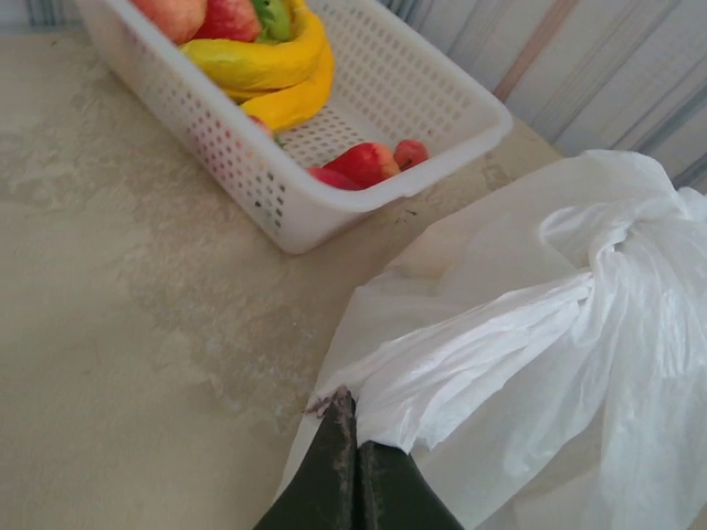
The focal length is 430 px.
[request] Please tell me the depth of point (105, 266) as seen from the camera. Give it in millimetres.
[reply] 273 mm.
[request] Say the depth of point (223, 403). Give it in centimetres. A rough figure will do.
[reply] 25 cm.
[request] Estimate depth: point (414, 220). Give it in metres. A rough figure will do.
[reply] 0.42 m.
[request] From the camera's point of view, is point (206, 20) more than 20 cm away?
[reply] Yes.
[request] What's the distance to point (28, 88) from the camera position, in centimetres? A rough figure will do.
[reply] 34 cm.
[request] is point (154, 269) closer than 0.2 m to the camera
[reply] No.
